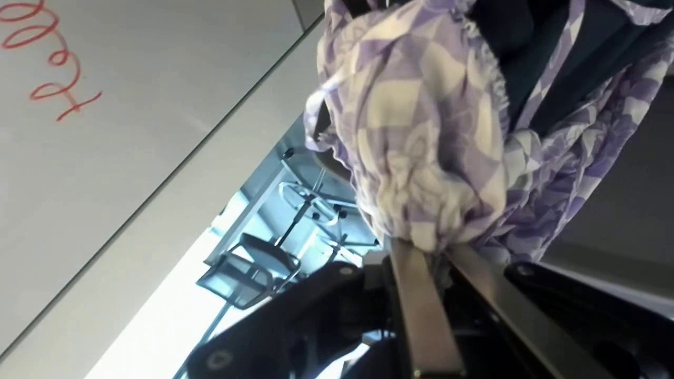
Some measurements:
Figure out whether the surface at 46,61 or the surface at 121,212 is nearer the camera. the surface at 46,61
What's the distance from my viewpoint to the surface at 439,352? ~8 centimeters
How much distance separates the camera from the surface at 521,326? ~9 centimeters
